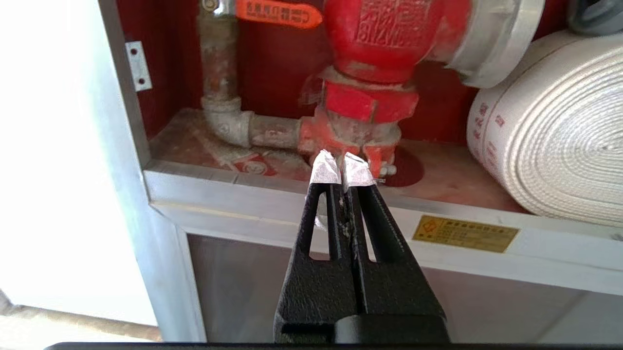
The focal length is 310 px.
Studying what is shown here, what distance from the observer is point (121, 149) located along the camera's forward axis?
10.90 inches

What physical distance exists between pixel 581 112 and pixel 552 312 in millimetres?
244

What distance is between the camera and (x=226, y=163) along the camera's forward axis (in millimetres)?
339

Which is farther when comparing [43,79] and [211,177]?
[43,79]

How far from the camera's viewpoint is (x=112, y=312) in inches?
36.00

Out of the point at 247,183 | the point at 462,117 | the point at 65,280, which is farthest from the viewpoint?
the point at 65,280

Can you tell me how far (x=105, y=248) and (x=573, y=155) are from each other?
86.7 cm

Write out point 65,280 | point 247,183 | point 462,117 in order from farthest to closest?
point 65,280
point 462,117
point 247,183

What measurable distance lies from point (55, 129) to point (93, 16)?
443mm

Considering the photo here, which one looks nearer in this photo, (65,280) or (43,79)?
(43,79)

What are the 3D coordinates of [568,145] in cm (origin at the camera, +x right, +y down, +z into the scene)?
(23.0, -2.7, 27.9)

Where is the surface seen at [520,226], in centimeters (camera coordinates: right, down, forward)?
(19.4, 4.8, 29.0)

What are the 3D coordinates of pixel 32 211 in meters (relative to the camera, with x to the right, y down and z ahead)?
(-0.610, 0.078, 0.672)

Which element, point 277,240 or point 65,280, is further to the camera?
point 65,280

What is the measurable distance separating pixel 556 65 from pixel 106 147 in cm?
39.7

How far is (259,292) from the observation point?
0.39m

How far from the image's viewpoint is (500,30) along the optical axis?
24.4 centimetres

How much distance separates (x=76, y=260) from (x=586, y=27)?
1.02 m

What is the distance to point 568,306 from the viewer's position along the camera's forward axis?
13.93 inches

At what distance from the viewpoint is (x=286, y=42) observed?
14.63 inches

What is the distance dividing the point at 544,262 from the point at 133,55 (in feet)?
1.39

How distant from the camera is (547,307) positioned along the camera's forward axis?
359 mm

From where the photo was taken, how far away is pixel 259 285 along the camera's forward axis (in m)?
0.38
